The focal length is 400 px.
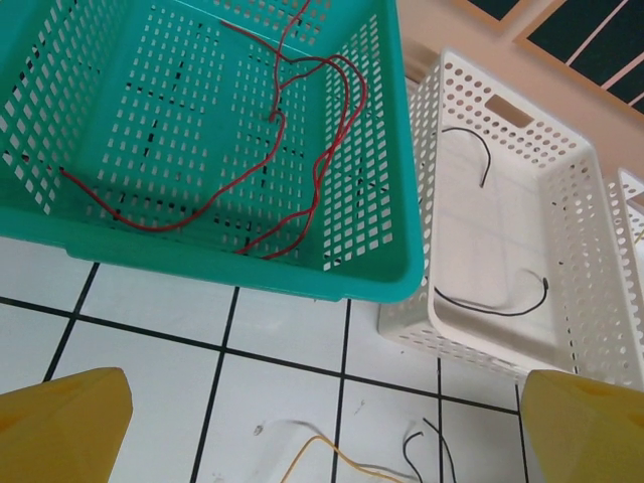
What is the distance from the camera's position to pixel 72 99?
0.275 meters

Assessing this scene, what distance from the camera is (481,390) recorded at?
0.379 metres

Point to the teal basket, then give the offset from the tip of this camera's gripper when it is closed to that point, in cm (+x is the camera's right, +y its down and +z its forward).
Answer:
(252,267), offset (-3.7, -2.2, 11.5)

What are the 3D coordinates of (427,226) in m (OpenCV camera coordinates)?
(0.089, -0.014, 0.332)

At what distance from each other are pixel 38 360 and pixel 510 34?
0.566 m

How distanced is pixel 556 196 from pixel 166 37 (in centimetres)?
50.7

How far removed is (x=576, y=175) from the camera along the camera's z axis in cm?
51.4

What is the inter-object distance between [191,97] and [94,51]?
3.24 inches

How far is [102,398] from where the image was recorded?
8.4 cm

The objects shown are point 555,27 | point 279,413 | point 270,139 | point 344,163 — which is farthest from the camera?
point 555,27

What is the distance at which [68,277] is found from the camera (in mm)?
263

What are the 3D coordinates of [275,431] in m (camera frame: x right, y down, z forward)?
(-0.032, 0.134, 0.283)

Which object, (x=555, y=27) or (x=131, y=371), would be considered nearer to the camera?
(x=131, y=371)

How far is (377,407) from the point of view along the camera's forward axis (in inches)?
12.80

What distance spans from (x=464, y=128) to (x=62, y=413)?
0.536 meters

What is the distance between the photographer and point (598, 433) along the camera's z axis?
0.070 m

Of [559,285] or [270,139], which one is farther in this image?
[559,285]

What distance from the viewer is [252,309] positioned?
1.019ft
